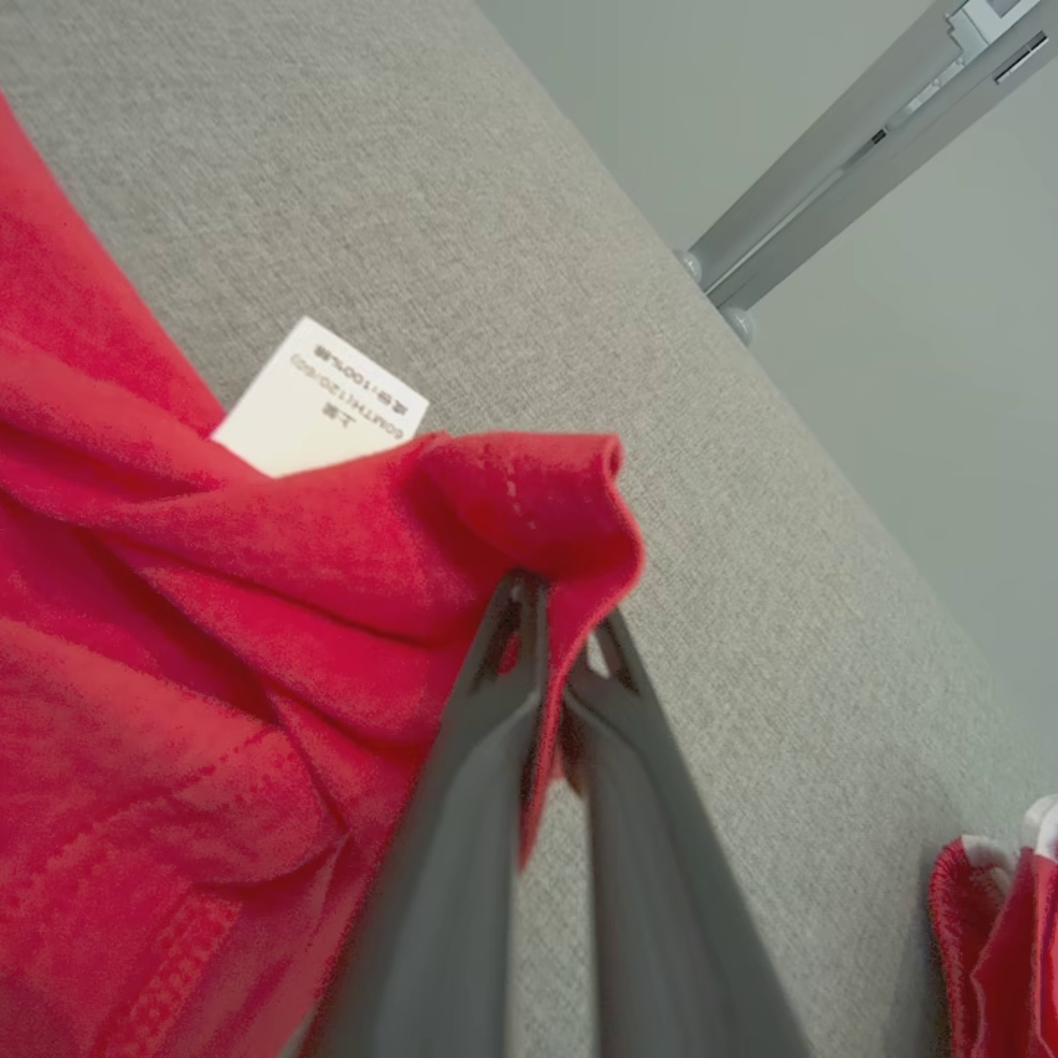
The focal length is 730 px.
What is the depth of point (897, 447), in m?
0.598
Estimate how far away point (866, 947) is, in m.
0.180
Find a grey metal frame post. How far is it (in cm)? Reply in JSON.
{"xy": [977, 46], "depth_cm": 45.6}
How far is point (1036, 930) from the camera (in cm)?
16.3
